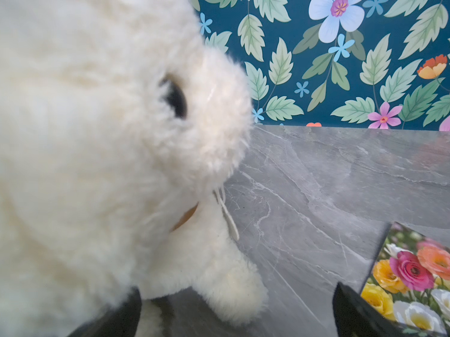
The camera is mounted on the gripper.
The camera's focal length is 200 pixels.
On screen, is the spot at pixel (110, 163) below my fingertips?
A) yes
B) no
B)
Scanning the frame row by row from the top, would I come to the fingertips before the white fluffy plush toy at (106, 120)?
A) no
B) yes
A)
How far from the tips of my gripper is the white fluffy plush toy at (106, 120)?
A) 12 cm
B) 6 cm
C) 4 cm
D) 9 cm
D)
